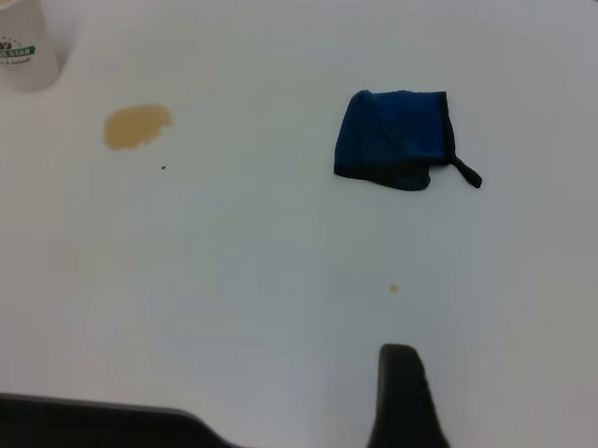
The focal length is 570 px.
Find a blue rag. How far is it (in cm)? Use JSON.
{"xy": [395, 134], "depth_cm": 60.3}
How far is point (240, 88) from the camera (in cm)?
65.6
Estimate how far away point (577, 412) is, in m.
0.456
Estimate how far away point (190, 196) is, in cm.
57.1
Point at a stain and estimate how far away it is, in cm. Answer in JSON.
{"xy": [132, 126], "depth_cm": 62.3}
